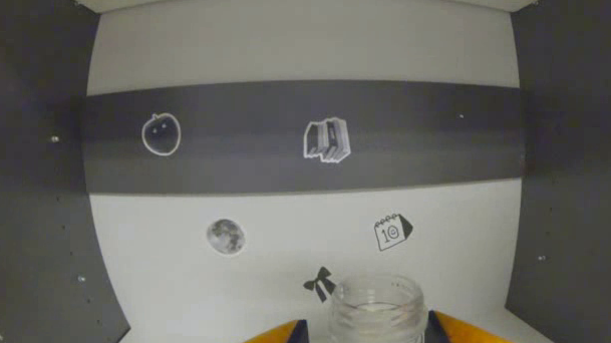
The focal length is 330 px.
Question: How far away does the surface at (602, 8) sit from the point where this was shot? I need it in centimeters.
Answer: 15.9 centimeters

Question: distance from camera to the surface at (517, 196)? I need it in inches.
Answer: 13.5 inches

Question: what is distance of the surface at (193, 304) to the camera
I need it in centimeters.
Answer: 34.4 centimeters

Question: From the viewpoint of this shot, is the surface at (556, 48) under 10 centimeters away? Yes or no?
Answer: no

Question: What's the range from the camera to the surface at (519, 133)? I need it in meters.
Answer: 0.332 meters

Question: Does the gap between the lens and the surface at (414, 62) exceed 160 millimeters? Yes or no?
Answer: yes

